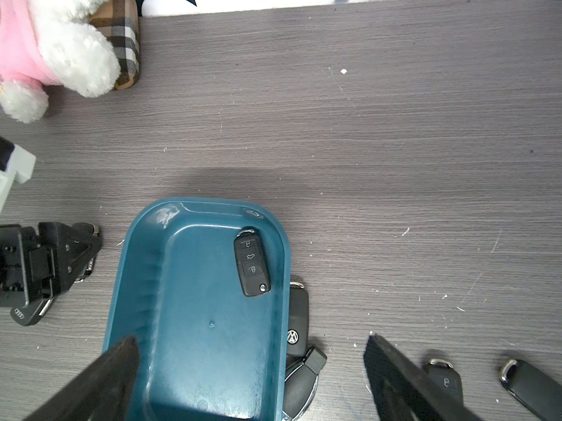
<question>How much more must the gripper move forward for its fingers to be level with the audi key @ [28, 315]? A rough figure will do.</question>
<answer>about 14cm</answer>
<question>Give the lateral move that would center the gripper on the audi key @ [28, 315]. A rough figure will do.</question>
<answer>28cm left</answer>
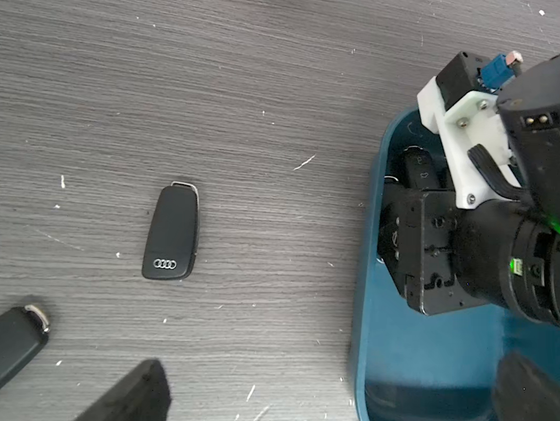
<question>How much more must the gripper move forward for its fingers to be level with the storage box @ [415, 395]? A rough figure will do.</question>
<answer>about 12cm</answer>
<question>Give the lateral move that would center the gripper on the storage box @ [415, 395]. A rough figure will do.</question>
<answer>7cm right</answer>
